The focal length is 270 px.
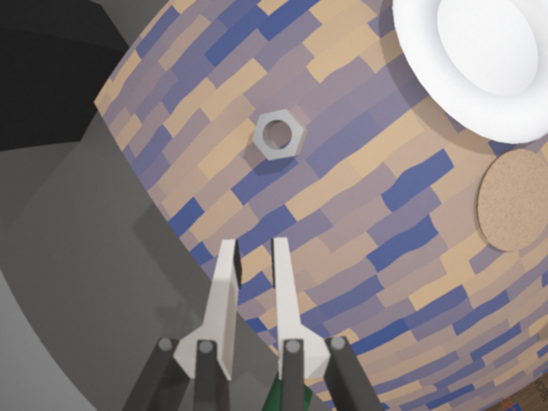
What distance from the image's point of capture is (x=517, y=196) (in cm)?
17.5

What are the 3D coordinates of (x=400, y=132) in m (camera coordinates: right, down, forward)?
(0.105, -0.061, 0.202)

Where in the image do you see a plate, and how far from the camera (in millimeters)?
(481,62), 160 millimeters

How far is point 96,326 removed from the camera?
151.8 cm

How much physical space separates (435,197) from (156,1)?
4.103 ft

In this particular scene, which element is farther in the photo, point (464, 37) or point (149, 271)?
point (149, 271)

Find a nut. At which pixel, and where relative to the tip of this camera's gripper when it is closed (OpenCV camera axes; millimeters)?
(265, 131), offset (2, -88, 84)

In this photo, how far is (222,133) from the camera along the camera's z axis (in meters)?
0.247

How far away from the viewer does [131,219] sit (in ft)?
3.688

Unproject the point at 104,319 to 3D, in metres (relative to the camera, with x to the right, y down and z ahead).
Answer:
(-1.138, 0.766, 1.446)

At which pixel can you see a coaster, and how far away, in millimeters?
[513, 199], 178 millimeters

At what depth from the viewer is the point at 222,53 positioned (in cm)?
22.8

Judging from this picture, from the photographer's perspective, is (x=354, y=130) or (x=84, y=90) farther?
(x=84, y=90)

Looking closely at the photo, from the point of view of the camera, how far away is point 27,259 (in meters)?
1.726

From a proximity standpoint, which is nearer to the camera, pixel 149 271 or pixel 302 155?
pixel 302 155

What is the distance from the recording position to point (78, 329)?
165.8 centimetres

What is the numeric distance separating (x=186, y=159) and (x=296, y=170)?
0.379 ft

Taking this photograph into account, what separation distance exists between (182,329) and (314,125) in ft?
4.246

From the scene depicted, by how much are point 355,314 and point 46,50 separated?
109.1 cm

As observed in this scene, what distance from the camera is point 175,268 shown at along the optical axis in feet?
3.633
